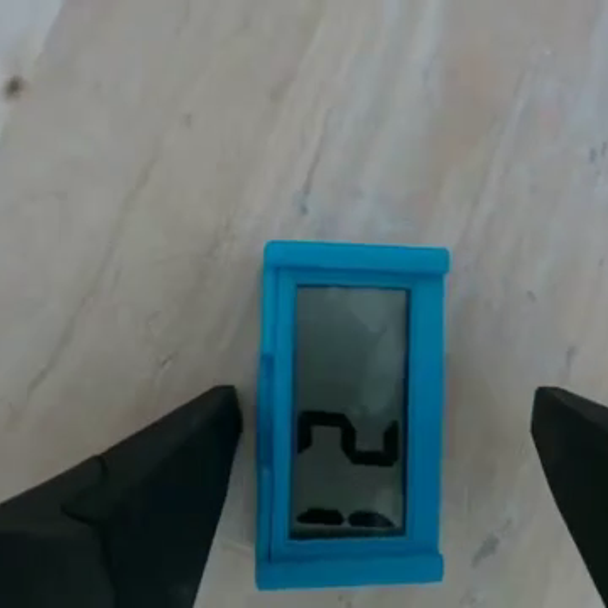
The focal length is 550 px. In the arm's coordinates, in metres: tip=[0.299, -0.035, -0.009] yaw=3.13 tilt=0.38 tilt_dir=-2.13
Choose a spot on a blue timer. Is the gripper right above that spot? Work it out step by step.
Blue timer: pixel (352, 301)
Spot straight below the gripper: (379, 404)
Offset right in the image ≈ -0.009 m
Offset up in the image ≈ 0.021 m
Image right, in the arm's axes = (cos(yaw), sin(yaw)) = (cos(3.13), sin(3.13)) = (-1.000, 0.012)
Image up, in the arm's axes = (-sin(yaw), cos(yaw)) = (-0.012, -1.000)
Move = offset right · image right + offset up · image up = -0.009 · (-1.000, 0.012) + 0.021 · (-0.012, -1.000) = (0.009, -0.021) m
New position = tip + move = (0.299, -0.035) + (0.009, -0.021) = (0.308, -0.056) m
Distance to move = √(0.009² + (-0.021)²) = 0.023 m
Lined up (within 0.02 m)? 0.023 ≥ 0.02, so no
